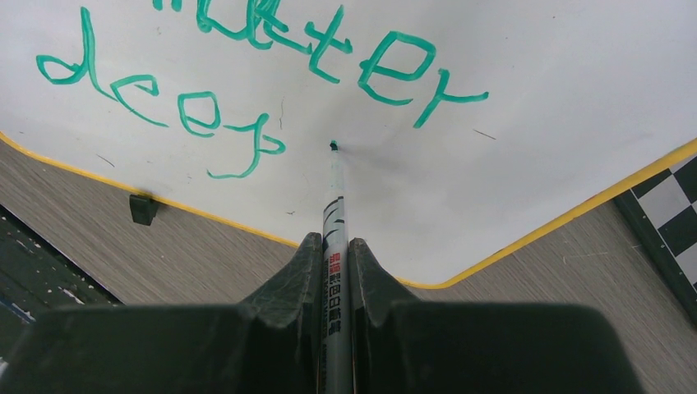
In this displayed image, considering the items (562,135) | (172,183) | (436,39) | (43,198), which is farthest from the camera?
(43,198)

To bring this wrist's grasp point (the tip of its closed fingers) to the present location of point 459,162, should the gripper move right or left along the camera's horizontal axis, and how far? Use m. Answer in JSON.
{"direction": "right", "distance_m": 0.058}

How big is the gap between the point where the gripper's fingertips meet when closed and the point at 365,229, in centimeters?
9.5

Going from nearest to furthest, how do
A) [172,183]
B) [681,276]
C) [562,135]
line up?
[562,135], [172,183], [681,276]

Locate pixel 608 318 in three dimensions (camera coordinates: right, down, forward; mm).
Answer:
(268, 118, 355)

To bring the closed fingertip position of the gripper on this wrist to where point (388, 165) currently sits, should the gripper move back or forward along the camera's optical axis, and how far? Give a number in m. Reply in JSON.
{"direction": "forward", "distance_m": 0.033}

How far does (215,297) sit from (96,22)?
236 mm

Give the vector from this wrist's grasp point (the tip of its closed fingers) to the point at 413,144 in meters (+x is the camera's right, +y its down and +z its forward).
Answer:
(0.036, -0.045, 0.016)

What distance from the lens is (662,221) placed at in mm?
313

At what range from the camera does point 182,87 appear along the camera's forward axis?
16.9 centimetres

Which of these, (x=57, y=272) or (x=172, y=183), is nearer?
(x=172, y=183)

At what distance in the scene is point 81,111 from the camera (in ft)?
0.67

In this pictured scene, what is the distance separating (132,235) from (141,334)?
0.32 m

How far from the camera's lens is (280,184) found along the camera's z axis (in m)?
0.22

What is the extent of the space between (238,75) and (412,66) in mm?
75

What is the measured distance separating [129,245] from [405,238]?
0.23 m

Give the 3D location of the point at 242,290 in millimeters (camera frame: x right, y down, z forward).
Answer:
(-91, 80, 320)

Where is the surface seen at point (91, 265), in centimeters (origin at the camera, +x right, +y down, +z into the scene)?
(-21.8, 5.5, 30.4)

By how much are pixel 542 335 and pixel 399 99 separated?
0.13 m

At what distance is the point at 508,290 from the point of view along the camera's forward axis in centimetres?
34.0

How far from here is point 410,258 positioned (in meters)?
0.26

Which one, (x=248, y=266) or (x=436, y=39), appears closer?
(x=436, y=39)

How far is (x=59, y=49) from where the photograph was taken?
0.17 meters

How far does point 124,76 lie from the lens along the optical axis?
0.17 m

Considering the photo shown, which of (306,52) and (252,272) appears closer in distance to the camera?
(306,52)

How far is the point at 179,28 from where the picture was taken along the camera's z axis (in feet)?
0.46
